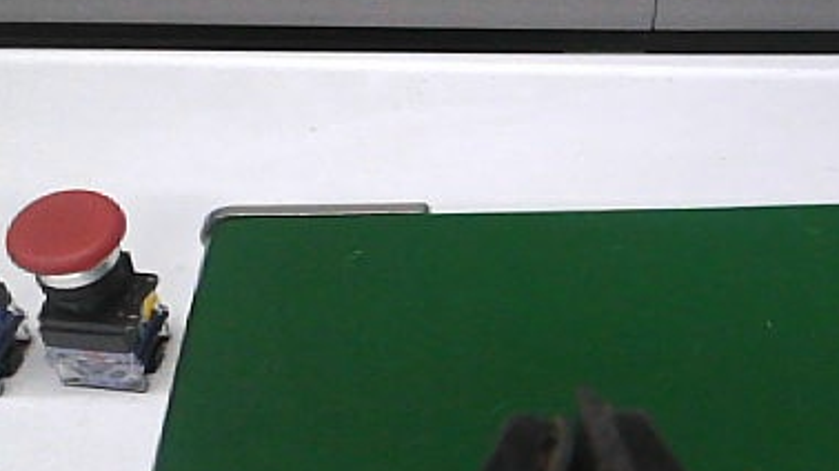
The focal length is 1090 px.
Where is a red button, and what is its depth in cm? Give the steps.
Position in the image: (65, 229)
Edge pixels: (7, 233), (123, 233)
Apparent span = 123 − 7 = 116 px
True span ≈ 3.8 cm
Distance = focal length × true span / apparent span = 1090 × 3.8 / 116 = 35.7 cm
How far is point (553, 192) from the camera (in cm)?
50.4
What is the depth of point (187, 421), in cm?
33.1
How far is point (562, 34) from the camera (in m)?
0.58
